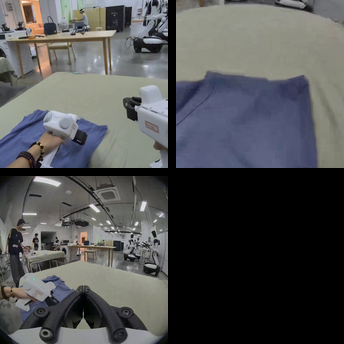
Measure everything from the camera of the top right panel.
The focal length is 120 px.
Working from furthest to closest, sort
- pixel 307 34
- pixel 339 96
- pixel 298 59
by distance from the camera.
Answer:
pixel 307 34 > pixel 298 59 > pixel 339 96

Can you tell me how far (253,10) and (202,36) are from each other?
1.331 feet

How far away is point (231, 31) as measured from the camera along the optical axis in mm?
369

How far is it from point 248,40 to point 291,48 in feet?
0.383

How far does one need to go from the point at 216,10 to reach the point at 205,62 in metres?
0.525

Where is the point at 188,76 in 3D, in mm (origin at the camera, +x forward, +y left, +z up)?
(211, 136, 19)

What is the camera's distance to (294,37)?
1.292 feet

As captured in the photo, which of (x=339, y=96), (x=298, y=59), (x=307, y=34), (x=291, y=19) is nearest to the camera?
(x=339, y=96)

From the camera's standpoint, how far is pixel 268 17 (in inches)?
20.99

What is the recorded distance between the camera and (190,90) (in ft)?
0.601

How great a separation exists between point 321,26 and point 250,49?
1.779 ft

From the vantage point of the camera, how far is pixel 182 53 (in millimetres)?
267

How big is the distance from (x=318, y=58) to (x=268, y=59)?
0.496ft

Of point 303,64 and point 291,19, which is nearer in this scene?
point 303,64

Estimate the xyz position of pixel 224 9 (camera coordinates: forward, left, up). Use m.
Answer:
(0.615, 0.171, 0.439)

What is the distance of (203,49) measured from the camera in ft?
0.935

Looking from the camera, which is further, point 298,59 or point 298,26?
point 298,26

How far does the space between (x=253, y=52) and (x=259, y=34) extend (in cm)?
11.5

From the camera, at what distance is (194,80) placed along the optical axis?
8.04 inches

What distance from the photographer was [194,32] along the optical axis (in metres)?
0.363

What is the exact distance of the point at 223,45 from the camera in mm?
301

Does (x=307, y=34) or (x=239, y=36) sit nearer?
(x=239, y=36)

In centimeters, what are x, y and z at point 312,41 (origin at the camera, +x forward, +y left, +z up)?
(39.9, -18.3, 15.0)
